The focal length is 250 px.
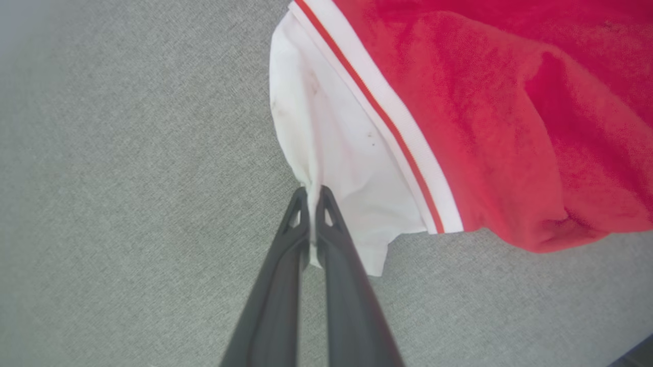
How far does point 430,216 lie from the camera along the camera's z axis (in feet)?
0.484

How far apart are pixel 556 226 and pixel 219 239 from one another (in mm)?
200

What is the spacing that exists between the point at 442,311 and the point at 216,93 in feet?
0.637

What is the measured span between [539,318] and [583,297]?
32 millimetres

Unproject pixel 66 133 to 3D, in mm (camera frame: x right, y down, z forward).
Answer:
(-182, -31, 168)

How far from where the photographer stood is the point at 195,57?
15.4 cm

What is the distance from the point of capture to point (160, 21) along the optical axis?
15.7 centimetres

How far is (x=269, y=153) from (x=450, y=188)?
10.9 cm

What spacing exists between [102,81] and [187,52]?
0.220ft

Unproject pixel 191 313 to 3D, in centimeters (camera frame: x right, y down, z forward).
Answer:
(-8.8, 9.1, 16.3)

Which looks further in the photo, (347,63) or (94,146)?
(94,146)

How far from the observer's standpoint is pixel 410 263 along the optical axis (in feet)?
0.487

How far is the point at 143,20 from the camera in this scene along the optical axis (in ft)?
0.523

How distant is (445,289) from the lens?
0.149 m

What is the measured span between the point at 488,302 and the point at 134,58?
275mm

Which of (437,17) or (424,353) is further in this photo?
(424,353)

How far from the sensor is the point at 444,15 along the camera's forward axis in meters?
0.131

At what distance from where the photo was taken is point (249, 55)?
14.9 centimetres

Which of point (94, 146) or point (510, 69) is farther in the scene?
point (94, 146)

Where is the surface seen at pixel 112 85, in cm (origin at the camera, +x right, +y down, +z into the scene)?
(-14.2, -6.2, 16.2)

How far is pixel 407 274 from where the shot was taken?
14.9 centimetres
